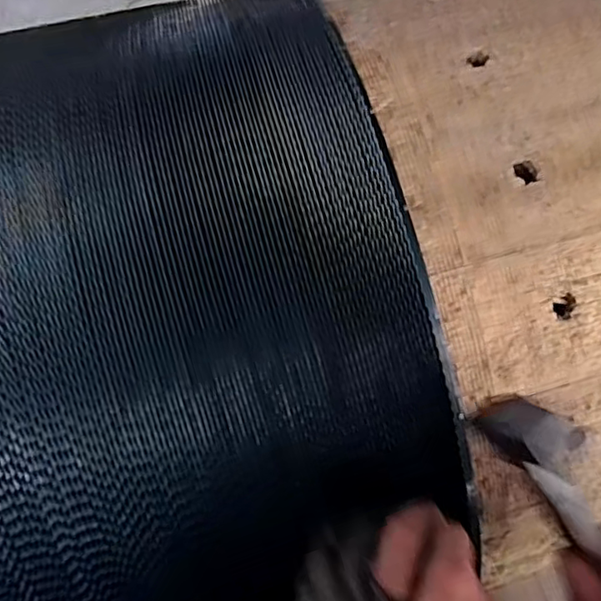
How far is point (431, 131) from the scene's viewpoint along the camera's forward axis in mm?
390

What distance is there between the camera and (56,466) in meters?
0.36

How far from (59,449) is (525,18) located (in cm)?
40.4

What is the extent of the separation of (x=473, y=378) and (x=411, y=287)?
68mm

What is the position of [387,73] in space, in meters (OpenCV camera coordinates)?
(0.058, -0.149, 0.411)

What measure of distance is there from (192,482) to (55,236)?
0.16m

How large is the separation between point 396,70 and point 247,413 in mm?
237

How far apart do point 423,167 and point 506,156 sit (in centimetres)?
5.3

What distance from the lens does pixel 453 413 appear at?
0.38m

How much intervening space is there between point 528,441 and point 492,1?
1.055 feet

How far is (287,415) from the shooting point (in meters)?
0.37

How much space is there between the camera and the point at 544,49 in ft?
1.34

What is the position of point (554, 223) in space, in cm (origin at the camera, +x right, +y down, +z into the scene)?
(15.8, -4.7, 37.7)

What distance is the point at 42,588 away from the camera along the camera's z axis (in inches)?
14.89

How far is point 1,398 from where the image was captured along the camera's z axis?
358mm

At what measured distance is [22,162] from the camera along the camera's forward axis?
0.39 metres

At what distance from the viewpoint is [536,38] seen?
415mm

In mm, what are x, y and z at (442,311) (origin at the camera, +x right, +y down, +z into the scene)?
(86, 6, 375)
